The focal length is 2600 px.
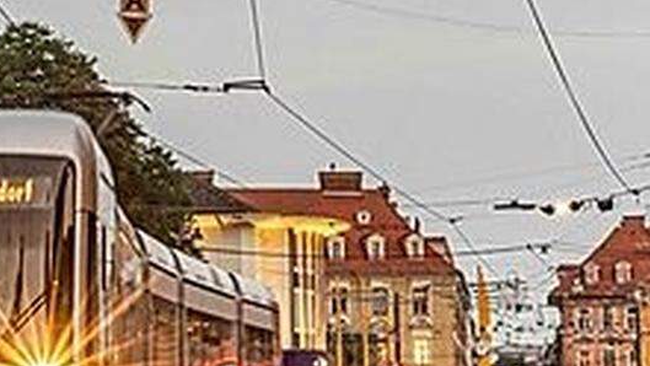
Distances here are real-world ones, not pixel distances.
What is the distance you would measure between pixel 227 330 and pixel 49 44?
38.2 m

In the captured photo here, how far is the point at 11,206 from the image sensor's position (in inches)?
961

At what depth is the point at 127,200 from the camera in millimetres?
72834

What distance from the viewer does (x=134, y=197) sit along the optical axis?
74152mm

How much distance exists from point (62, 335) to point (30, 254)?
2.68 ft

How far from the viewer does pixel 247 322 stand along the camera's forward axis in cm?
4105

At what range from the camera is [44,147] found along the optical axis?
24660 millimetres

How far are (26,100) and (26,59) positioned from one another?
513 centimetres

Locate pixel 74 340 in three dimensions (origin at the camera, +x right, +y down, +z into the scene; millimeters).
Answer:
(-2358, 1486, 24380)

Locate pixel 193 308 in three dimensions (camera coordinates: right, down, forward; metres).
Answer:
(-1.83, 1.75, 36.15)

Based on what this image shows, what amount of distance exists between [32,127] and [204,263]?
603 inches

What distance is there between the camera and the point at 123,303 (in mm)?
27688

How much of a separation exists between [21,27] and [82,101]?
10.1 meters

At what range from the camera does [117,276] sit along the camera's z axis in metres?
26.8

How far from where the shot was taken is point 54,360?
24.1 meters

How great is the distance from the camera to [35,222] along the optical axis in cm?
2436

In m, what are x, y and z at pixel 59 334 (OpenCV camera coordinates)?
(-2.48, 1.42, 24.20)

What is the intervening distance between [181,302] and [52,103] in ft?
114
